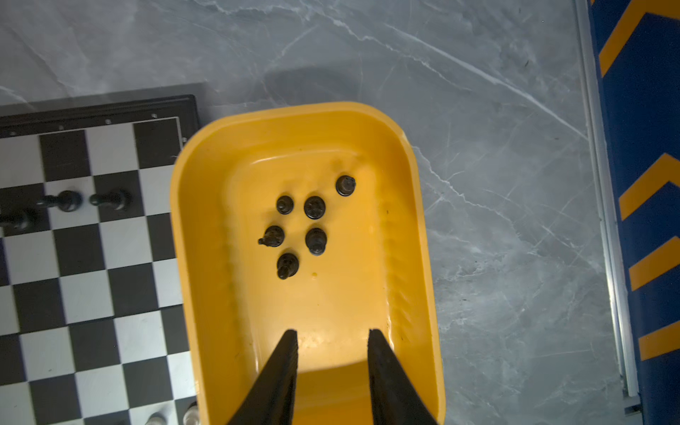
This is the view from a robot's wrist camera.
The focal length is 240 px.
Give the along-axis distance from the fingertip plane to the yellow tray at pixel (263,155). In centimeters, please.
About 14.6 cm
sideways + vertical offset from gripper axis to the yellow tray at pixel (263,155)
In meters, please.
0.058 m to the left / 0.029 m up
